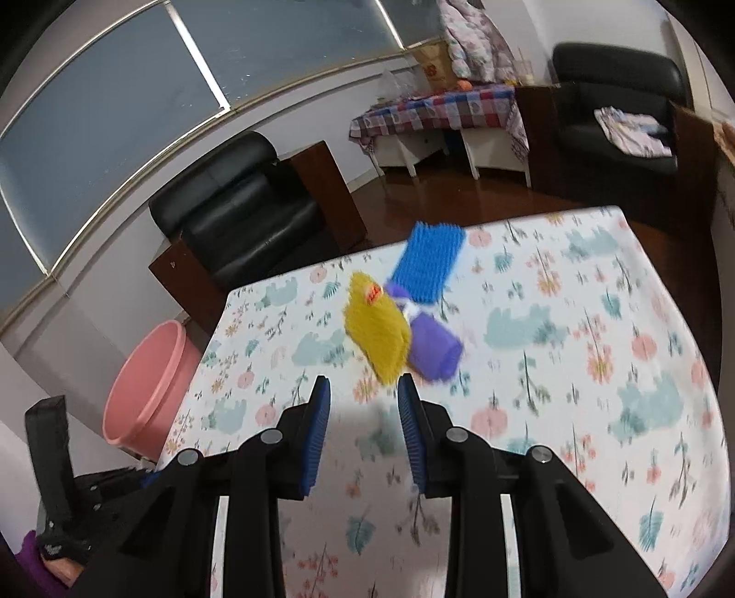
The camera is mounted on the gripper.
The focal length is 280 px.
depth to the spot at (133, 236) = 125.9 centimetres
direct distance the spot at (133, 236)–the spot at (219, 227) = 65.6 centimetres
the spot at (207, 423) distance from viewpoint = 24.7 centimetres
